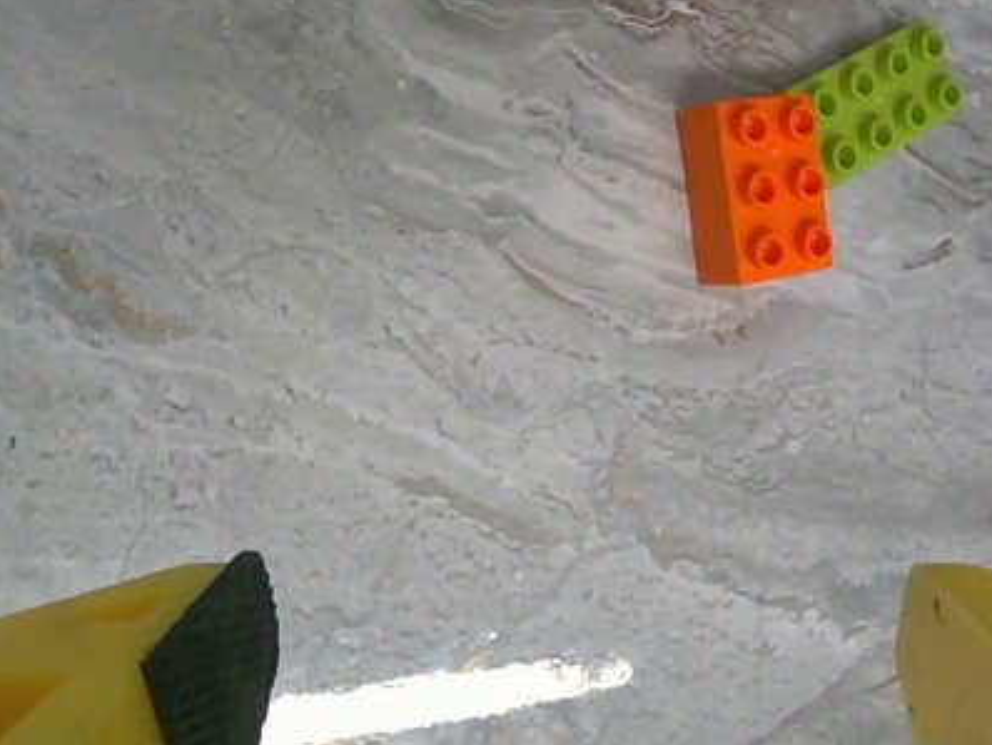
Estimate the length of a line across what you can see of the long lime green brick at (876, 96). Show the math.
Real size ~ 3.1 cm
Endpoints: (855, 56), (903, 146)
Apparent size = sqrt((903 - 855)**2 + (146 - 56)**2) = 102 px
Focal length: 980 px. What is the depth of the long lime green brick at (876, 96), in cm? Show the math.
Depth = focal length * real size / apparent size = 980 * 3.1 / 102 = 29.8 cm
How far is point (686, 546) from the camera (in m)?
0.263
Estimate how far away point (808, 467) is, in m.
0.284
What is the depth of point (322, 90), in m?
0.222
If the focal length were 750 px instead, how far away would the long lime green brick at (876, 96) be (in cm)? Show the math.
Depth = focal length * real size / apparent size = 750 * 3.1 / 102 = 22.8 cm
